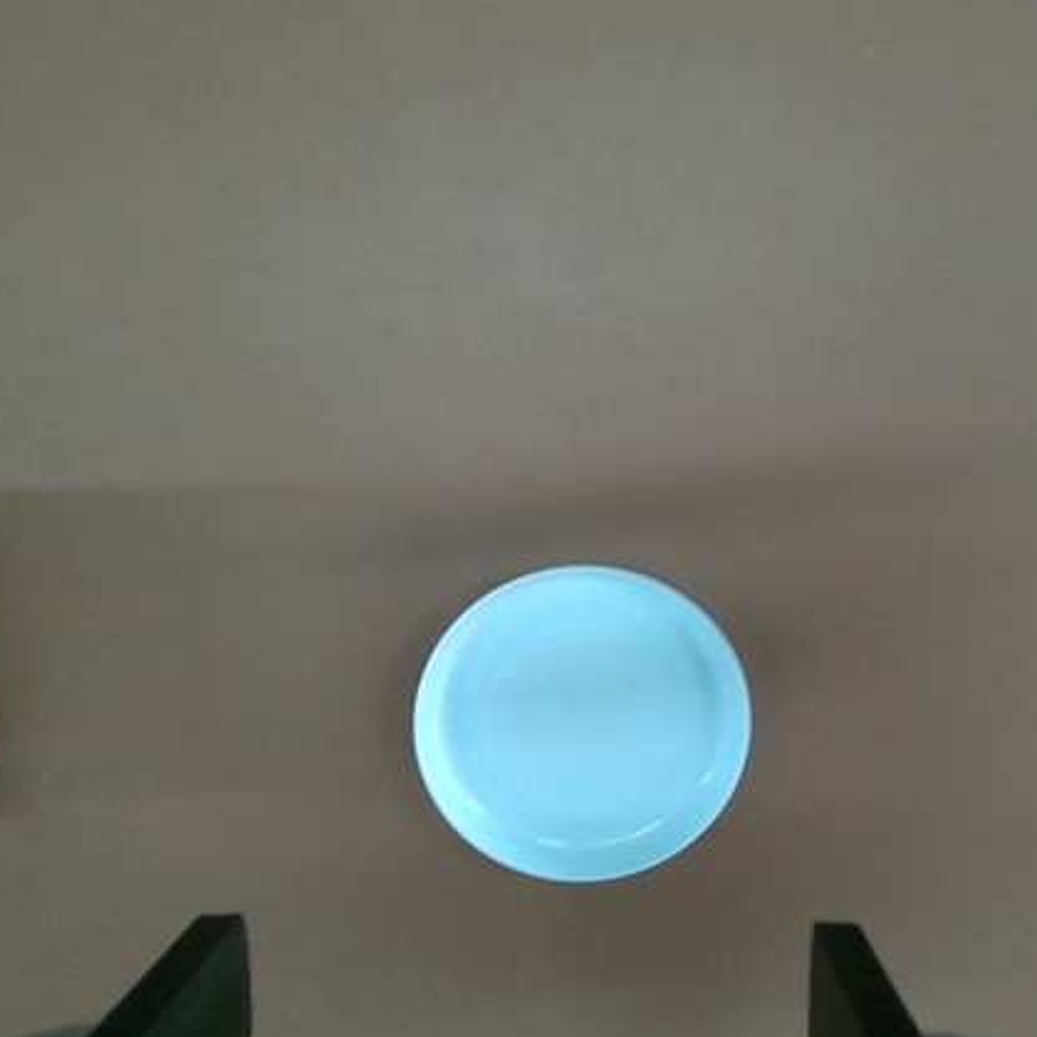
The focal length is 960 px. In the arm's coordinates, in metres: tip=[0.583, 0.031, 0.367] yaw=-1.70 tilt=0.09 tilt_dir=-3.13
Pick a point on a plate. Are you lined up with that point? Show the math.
Plate: at (582, 699)
Spot straight below the gripper: (567, 573)
Error right in the picture ≈ 0.006 m
Error up in the picture ≈ -0.073 m
Picture right, in the arm's axes = (cos(yaw), sin(yaw)) = (cos(-1.70), sin(-1.70)) = (-0.129, -0.992)
Picture up, in the arm's axes = (-sin(yaw), cos(yaw)) = (0.992, -0.129)
Move = error right · picture right + error up · picture up = 0.006 · (-0.129, -0.992) + (-0.073) · (0.992, -0.129) = (-0.073, 0.003) m
Goal = tip + move = (0.583, 0.031) + (-0.073, 0.003) = (0.510, 0.034) m
Length of the move = √((-0.073)² + 0.003²) = 0.073 m
Lined up (within 0.02 m)? 0.073 ≥ 0.02, so no
